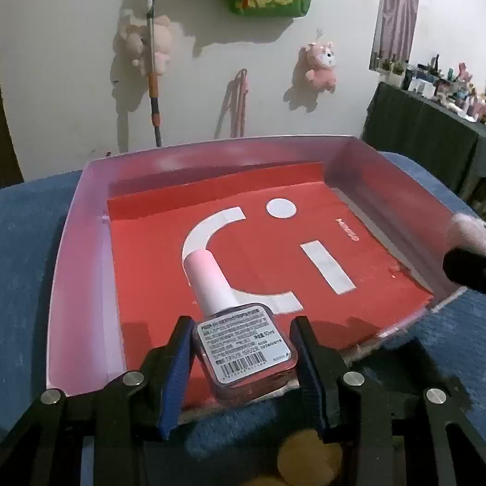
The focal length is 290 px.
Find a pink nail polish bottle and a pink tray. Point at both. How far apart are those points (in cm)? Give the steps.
Pink nail polish bottle: at (247, 359), depth ≈ 9.8 cm
Pink tray: at (396, 207), depth ≈ 28.3 cm
Gap across the image ≈ 19.3 cm
Depth gap = 28.3 - 9.8 = 18.5 cm
Distance = sqrt(gap across the image^2 + depth gap^2) = sqrt(19.3^2 + 18.5^2) = 26.7 cm
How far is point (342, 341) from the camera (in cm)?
19.3
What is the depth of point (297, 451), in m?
0.125
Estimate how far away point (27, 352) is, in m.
0.163
